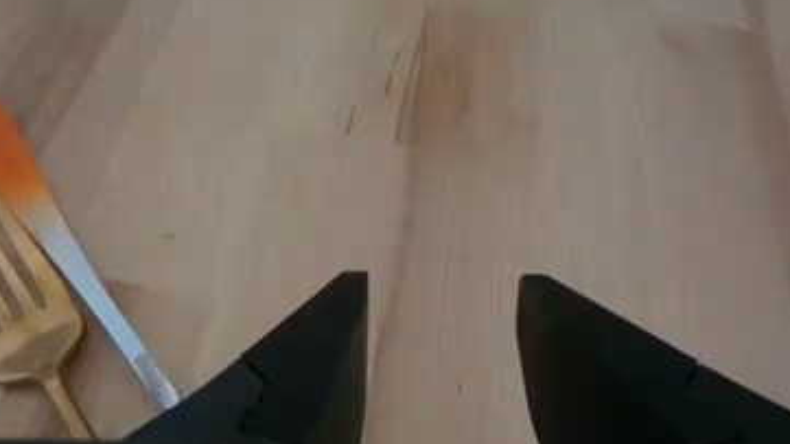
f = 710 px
Is the golden fork located at x=22, y=346 right of the gripper or left of it?
left
Along the viewing direction, how far away is the golden fork located at x=22, y=346, in centimetres? Leave out the unit.
18.5
Compute the up-down displacement of the golden fork located at x=22, y=346 from the gripper's pointing axis in the gripper frame. Measure in centimetres.
4.6 down
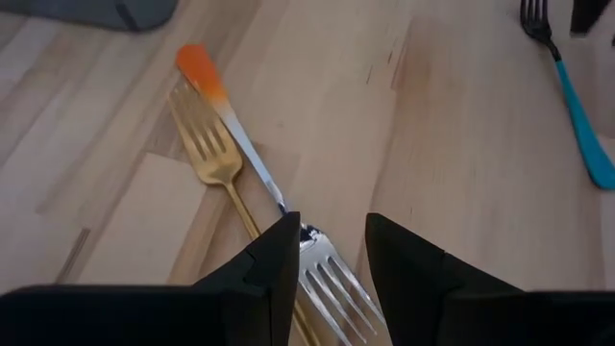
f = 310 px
Is the golden fork located at x=212, y=150 right of the gripper or left of it?
left
Along the viewing direction, how far away is the blue-handled fork located at x=592, y=148, in centimetres? Leave out the unit.
20.3
Compute the up-down displacement of the golden fork located at x=212, y=150 from the gripper's pointing axis in the gripper frame. Measure in centimetres.
0.7 up
